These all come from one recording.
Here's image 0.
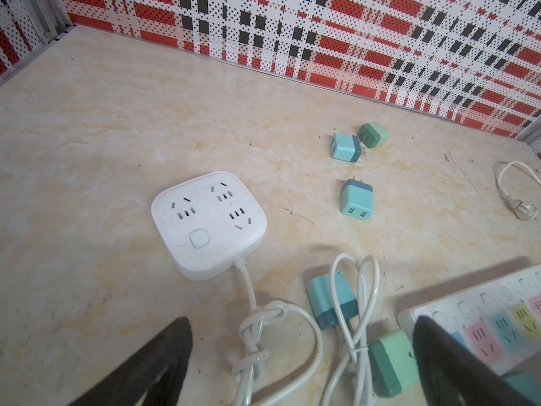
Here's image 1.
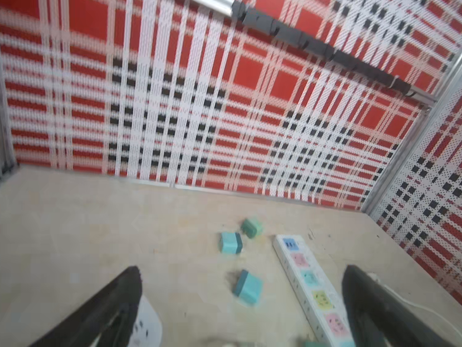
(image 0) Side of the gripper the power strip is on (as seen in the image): right
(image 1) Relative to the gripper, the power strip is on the right.
